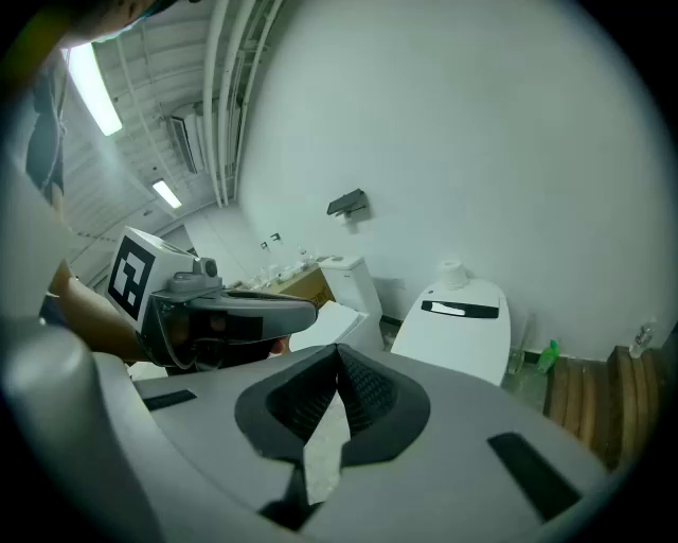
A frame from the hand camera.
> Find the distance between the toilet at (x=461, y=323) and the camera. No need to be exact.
46 centimeters
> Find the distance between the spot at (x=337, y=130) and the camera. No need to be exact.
74 centimeters
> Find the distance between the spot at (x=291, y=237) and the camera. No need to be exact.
193 centimeters
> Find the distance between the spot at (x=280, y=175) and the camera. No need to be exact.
143 centimeters
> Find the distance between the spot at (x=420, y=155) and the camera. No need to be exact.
54 centimeters
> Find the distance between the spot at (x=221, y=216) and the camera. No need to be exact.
333 centimeters
